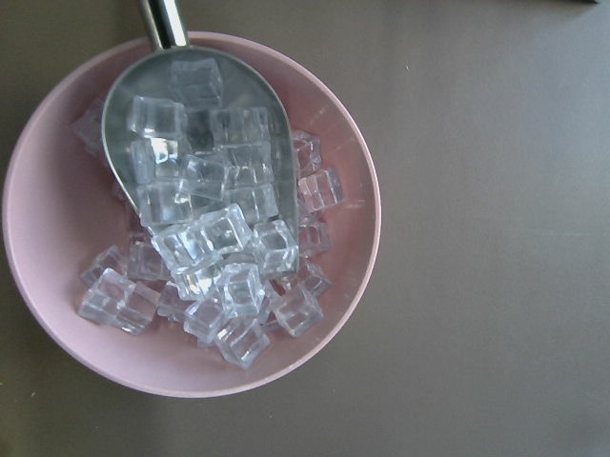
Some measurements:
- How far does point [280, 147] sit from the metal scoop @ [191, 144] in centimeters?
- 5.0 centimetres
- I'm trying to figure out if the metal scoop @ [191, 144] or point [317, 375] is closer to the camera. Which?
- The metal scoop @ [191, 144]
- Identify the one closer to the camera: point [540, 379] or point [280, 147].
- Point [280, 147]
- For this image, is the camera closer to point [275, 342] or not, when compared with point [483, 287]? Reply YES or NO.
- YES
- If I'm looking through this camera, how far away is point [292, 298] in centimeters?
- 27.5 centimetres
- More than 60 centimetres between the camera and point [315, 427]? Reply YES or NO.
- NO
